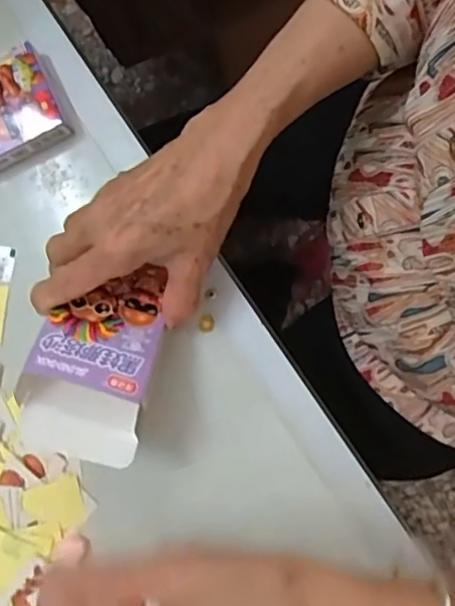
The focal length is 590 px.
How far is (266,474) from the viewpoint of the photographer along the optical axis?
0.388 metres

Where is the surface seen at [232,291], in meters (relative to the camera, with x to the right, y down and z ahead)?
(0.003, -0.008, 0.388)

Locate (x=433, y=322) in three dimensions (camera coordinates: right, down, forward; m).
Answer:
(0.135, 0.012, 0.385)

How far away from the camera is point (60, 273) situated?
0.329 metres

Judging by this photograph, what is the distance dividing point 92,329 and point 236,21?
0.570 m

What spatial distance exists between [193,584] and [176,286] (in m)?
0.149

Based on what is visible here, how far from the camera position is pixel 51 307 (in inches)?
13.37

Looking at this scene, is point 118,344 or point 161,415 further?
point 161,415

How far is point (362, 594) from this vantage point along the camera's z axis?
269 mm

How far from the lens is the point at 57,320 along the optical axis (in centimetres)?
34.3

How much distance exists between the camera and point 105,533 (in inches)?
15.53

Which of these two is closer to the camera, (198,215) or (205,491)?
(198,215)

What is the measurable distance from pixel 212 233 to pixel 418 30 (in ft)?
0.598

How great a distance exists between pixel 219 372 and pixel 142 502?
0.095 m

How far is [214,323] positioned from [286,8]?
54.4 cm

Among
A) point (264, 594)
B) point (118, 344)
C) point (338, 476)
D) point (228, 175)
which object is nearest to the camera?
point (264, 594)

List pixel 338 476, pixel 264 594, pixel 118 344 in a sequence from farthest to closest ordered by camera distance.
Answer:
pixel 338 476, pixel 118 344, pixel 264 594

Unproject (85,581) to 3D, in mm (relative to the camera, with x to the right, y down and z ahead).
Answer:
(-65, 126, 287)

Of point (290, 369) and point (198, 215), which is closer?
point (198, 215)

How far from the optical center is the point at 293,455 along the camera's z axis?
1.277 feet

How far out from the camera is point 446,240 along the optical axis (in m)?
0.306

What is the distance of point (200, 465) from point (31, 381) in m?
0.125

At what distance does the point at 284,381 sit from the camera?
392 mm
